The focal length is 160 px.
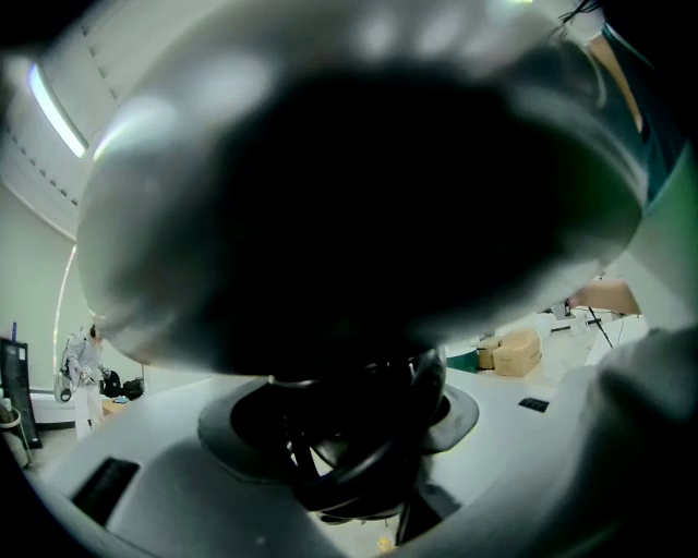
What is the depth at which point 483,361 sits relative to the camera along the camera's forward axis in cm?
255.5

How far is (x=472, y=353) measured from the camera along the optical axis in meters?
2.662
